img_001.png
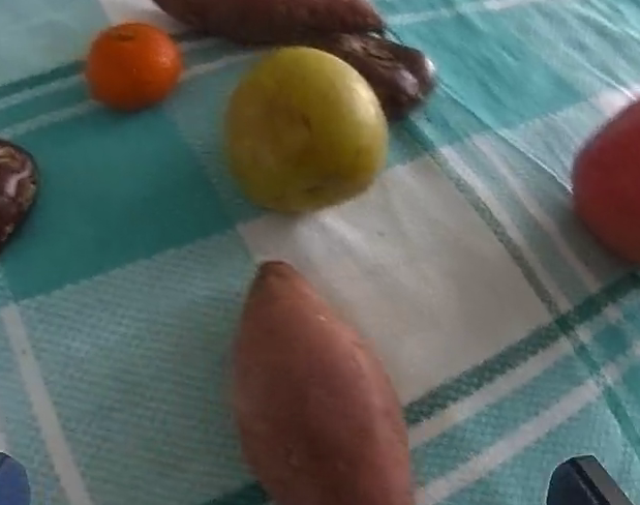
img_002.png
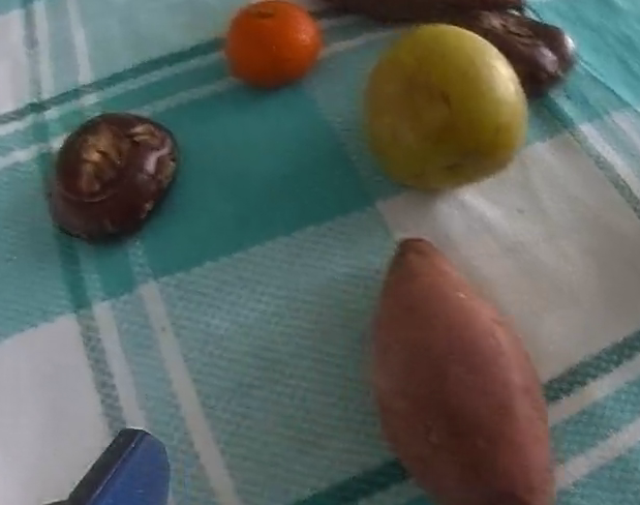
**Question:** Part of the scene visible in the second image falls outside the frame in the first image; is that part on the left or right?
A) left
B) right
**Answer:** A)

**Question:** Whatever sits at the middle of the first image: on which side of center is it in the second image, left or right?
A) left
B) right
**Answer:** B)

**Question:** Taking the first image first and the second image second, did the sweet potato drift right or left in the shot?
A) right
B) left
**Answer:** A)

